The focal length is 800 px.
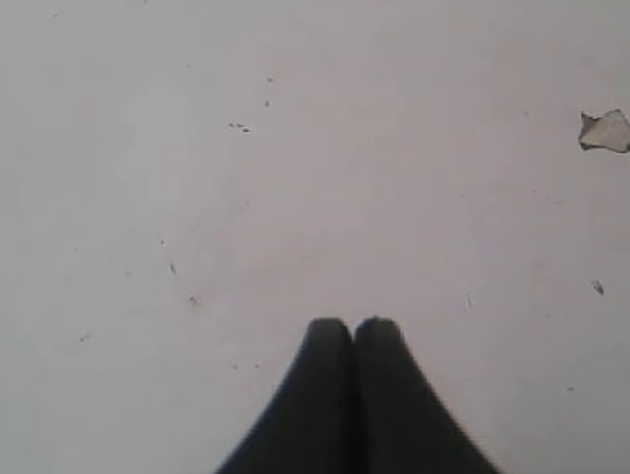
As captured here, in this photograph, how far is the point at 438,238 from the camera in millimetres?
252

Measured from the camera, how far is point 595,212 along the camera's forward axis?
0.252 meters

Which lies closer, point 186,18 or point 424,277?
point 424,277

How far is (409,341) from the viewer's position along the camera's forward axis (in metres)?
0.231

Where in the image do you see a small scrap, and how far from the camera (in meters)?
(606, 129), 0.273 meters

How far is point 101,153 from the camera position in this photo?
0.958 ft

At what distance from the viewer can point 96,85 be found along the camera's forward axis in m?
0.315

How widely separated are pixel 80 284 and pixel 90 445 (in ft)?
0.177

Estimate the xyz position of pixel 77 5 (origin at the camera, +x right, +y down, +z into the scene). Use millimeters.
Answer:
(-104, -102, 349)

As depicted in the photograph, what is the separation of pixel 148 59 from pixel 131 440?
6.33 inches

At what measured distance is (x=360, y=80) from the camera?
11.88 inches

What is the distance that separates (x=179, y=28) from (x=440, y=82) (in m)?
0.114

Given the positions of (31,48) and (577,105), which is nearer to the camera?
(577,105)

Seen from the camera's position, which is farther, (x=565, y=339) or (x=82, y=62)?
(x=82, y=62)

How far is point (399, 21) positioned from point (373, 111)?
2.08 inches

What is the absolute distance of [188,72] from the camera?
1.032 feet

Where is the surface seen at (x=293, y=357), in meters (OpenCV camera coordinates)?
(-0.006, 0.034, 0.233)

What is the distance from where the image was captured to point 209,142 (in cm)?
28.9
